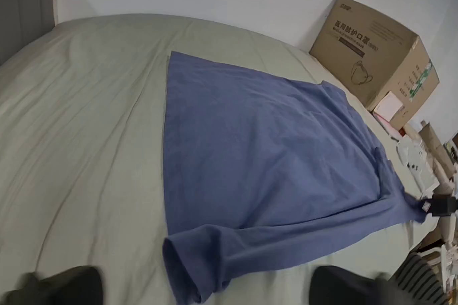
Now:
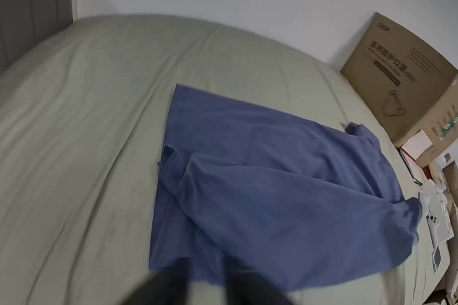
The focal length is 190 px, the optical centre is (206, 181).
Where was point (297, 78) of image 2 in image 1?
[270, 56]
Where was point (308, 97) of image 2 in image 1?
[282, 68]
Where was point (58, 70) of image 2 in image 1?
[57, 57]
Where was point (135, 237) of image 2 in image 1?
[162, 156]
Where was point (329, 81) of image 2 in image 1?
[299, 59]
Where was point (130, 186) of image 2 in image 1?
[150, 122]
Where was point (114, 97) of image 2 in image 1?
[119, 69]
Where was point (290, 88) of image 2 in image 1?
[266, 62]
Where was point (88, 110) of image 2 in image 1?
[97, 78]
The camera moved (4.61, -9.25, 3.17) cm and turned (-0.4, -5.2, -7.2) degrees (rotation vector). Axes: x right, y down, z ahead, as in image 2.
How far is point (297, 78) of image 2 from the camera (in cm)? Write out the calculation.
Same point in image 1: (270, 56)
Lens distortion: too large to triangulate
Estimated depth: about 49.4 cm
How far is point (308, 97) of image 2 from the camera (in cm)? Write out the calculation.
Same point in image 1: (282, 68)
Lens distortion: too large to triangulate
Estimated depth: about 44.0 cm
